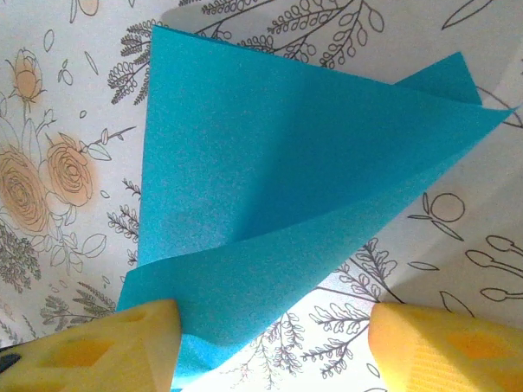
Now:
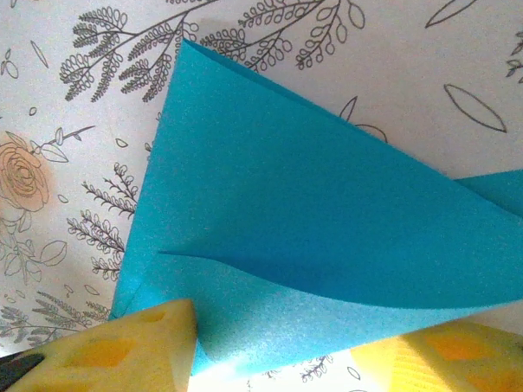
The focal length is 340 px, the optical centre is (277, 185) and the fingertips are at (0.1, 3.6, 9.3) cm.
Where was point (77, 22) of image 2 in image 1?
[125, 34]
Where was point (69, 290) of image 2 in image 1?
[106, 281]
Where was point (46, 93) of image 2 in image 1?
[95, 97]
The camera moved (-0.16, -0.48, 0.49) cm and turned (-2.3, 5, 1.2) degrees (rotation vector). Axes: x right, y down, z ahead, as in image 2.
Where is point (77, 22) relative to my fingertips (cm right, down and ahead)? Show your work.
In image 1: (125, 34)
Lens distortion: small
With the camera's turn undone = (125, 34) rotated by (2.3, -5, -1.2) degrees = (81, 14)
Disparity in y = 14 - 22 = -8 px, too small to triangulate
Depth ≈ 9.0 cm
Right of the camera = (x - centre x) * depth / focal length = (77 - 277) * 9.0 / 340 = -5.3 cm
Down from the camera = (y - centre y) * depth / focal length = (22 - 185) * 9.0 / 340 = -4.3 cm
From the fingertips = (right, down, depth) - fingertips = (-5.3, -4.3, 9.0) - (0.1, 3.6, 9.3) = (-5.4, -7.9, -0.3) cm
Would the fingertips close on that exact spot? no
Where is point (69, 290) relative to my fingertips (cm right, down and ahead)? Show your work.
In image 1: (106, 281)
Lens distortion: small
With the camera's turn undone = (106, 281) rotated by (2.3, -5, -1.2) degrees = (71, 275)
Disparity in y = 275 - 290 = -15 px
Pixels from centre = 275 - 185 = 90 px
Depth = (focal length * move down - pixels from centre * move ahead) / disparity = (340 * (-0.48) - 90 * 0.49) / (-15) = (-163.2 - 44.1) / (-15) = -207.3 / (-15) = 13.8 cm
Right of the camera ≈ -8.6 cm
Down from the camera ≈ 4.3 cm
From the fingertips = (right, down, depth) - fingertips = (-8.6, 4.3, 13.8) - (0.1, 3.6, 9.3) = (-8.7, 0.7, 4.5) cm
Would the fingertips close on that exact spot? no
